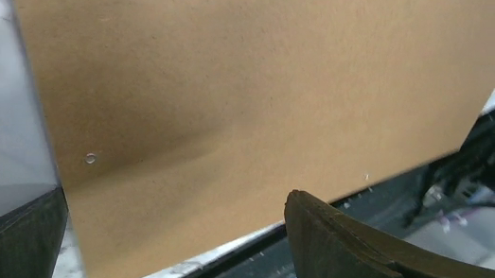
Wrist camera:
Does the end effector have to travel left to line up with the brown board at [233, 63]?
no

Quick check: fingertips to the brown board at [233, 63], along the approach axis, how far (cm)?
4.7

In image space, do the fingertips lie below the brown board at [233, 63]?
yes

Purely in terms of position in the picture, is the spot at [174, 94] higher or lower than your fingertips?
higher

